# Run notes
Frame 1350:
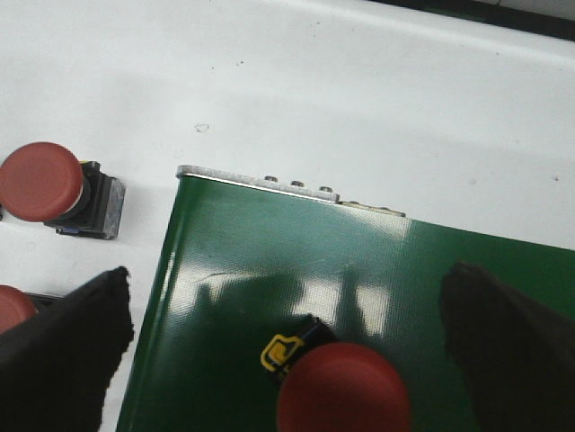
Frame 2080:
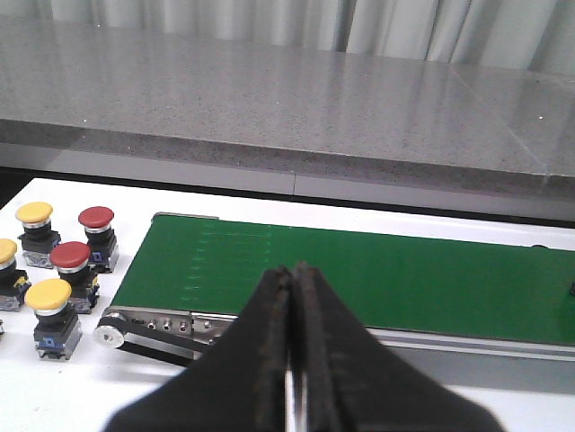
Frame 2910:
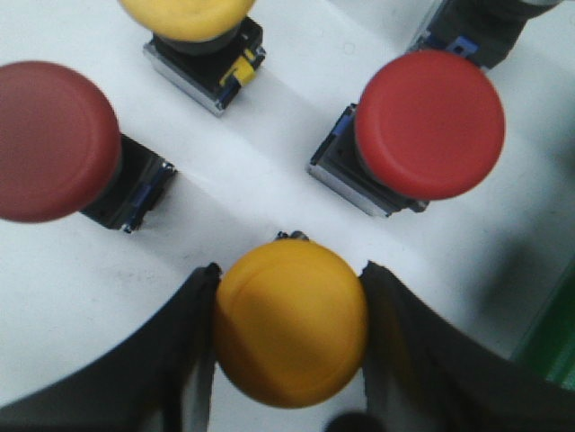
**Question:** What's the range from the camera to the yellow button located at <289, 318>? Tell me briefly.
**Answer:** Close to 0.10 meters.

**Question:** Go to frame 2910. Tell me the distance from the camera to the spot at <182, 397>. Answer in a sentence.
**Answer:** It's about 0.08 meters away.

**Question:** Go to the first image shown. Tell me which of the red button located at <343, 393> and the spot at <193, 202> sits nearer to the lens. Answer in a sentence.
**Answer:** The nearer one is the red button located at <343, 393>.

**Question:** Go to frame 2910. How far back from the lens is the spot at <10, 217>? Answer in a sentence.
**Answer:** Its depth is about 0.10 meters.

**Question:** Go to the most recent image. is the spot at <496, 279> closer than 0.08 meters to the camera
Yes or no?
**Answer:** No

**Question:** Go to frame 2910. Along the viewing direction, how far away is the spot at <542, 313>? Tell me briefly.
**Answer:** Roughly 0.13 meters from the viewpoint.

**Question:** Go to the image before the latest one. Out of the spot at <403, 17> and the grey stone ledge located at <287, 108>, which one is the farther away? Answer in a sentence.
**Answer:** The spot at <403, 17> is farther.

